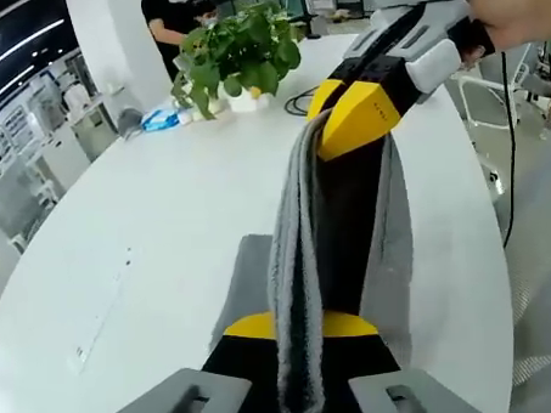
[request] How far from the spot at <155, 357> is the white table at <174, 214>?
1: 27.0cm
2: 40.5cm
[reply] 1
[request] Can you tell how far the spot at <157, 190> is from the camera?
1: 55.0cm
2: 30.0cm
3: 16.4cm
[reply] 1
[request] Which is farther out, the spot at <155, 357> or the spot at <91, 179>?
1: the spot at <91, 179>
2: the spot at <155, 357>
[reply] 1
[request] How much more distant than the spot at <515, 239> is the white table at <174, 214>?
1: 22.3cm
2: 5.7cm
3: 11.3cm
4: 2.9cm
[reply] 1
